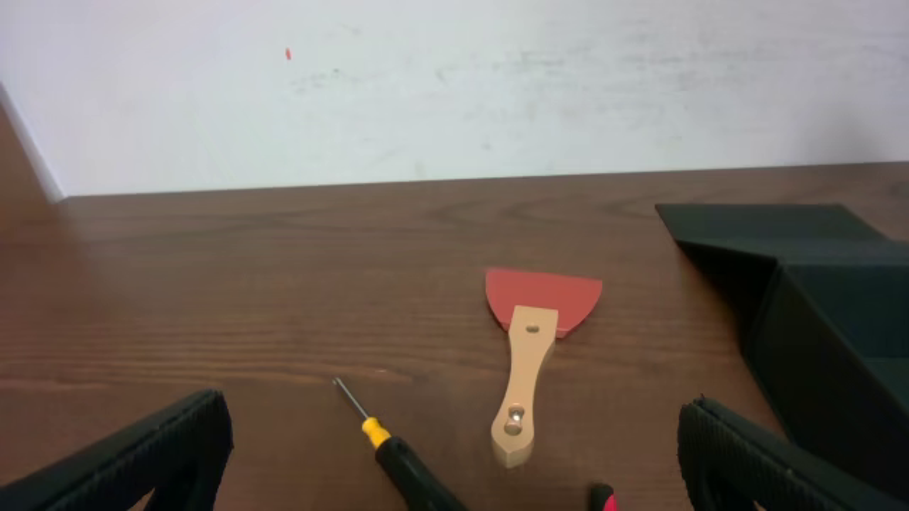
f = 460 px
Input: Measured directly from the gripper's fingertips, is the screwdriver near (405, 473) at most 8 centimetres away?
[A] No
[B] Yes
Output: [A] No
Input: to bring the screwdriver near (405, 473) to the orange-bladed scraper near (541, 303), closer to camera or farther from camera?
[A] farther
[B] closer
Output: [A] farther
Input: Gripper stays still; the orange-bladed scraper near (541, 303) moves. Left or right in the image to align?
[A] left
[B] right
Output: [A] left
